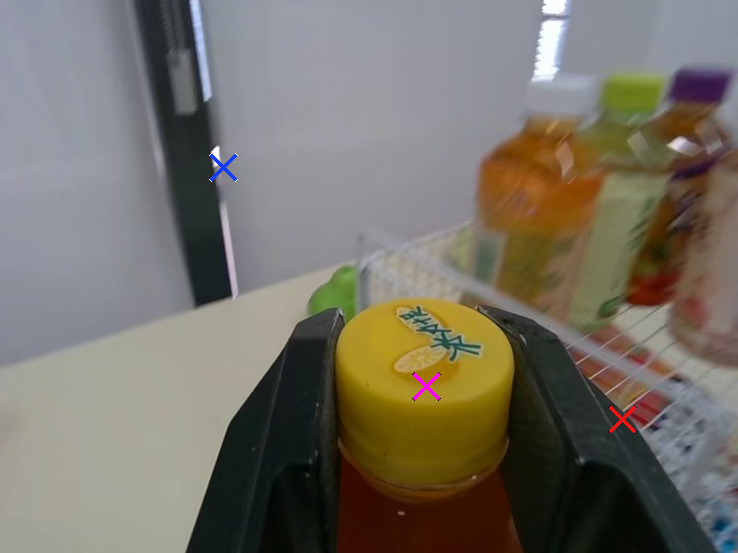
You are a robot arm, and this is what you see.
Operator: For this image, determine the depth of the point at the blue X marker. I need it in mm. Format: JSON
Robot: {"answer_mm": 686}
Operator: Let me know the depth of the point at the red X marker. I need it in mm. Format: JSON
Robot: {"answer_mm": 63}
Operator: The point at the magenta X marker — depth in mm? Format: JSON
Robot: {"answer_mm": 70}
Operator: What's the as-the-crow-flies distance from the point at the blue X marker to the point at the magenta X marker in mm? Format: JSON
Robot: {"answer_mm": 683}
